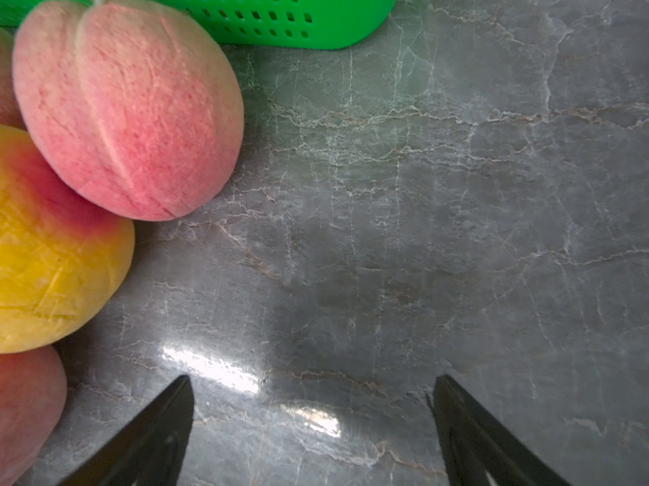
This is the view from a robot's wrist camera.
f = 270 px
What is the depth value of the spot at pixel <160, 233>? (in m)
about 0.141 meters
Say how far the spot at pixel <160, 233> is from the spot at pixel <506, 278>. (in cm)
about 17.2 centimeters
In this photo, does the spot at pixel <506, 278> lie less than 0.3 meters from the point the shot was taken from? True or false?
true
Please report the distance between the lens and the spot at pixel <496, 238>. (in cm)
about 13.2 centimeters
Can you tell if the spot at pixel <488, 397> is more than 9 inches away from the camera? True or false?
false
